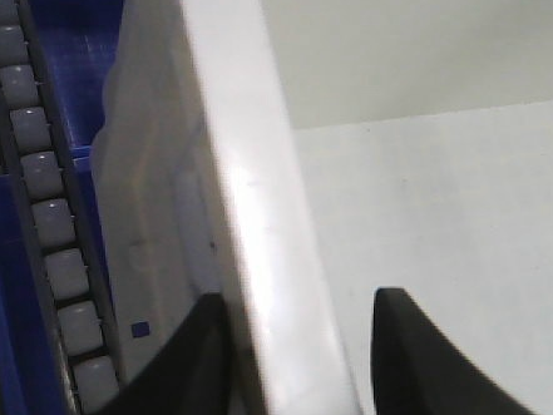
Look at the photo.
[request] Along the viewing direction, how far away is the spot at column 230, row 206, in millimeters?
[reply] About 100 millimeters.
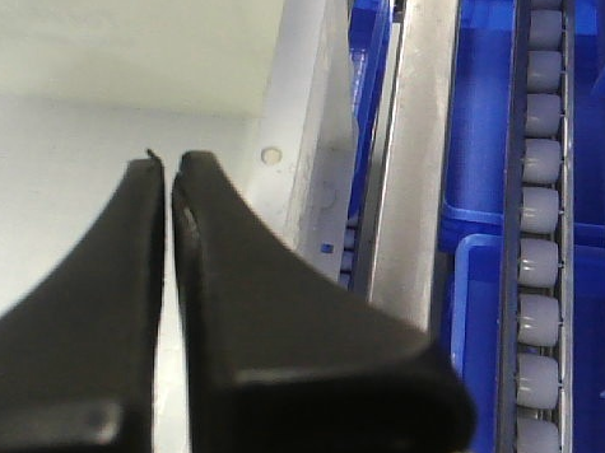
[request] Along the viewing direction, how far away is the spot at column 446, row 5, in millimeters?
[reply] About 414 millimeters.
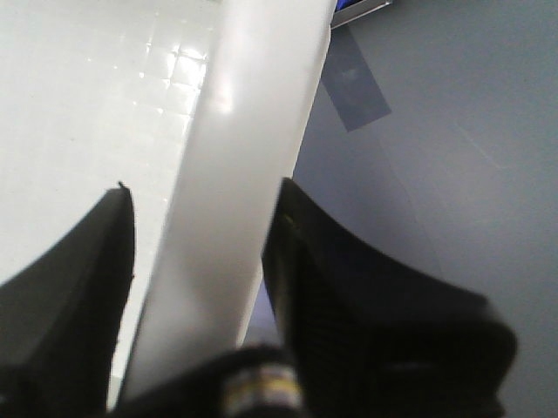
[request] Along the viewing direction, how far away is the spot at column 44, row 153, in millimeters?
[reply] About 283 millimeters.
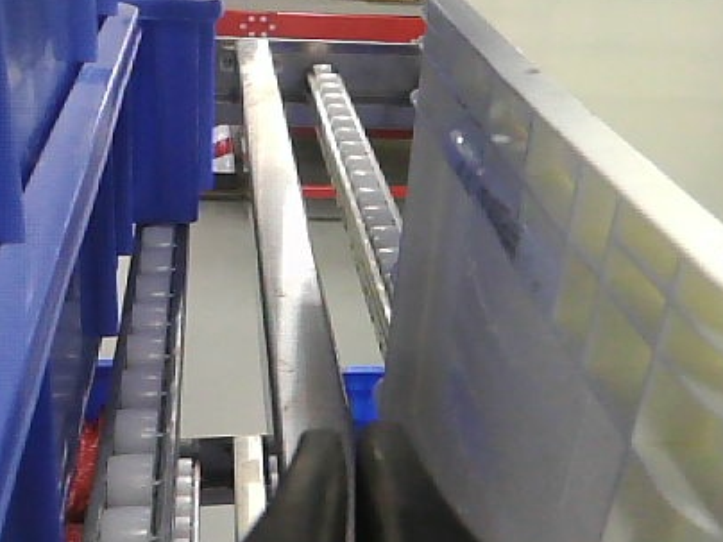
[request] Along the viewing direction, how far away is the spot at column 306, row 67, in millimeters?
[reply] About 1051 millimeters.
